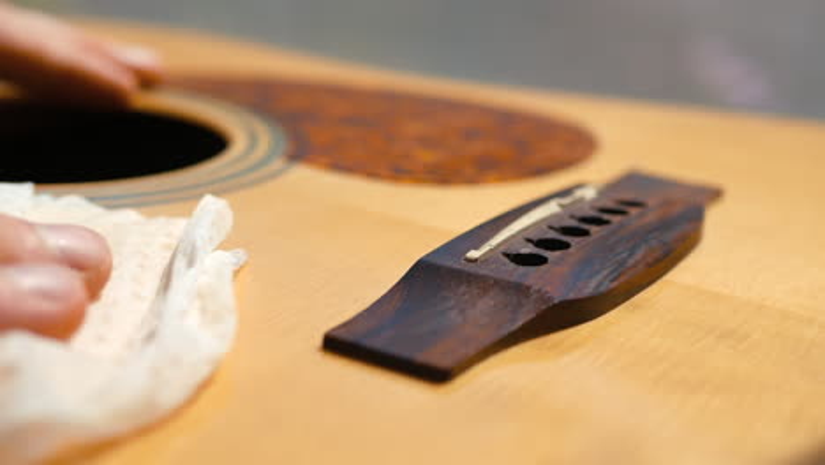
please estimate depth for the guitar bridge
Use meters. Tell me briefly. The distance from the camera to the guitar bridge is 0.364 m.
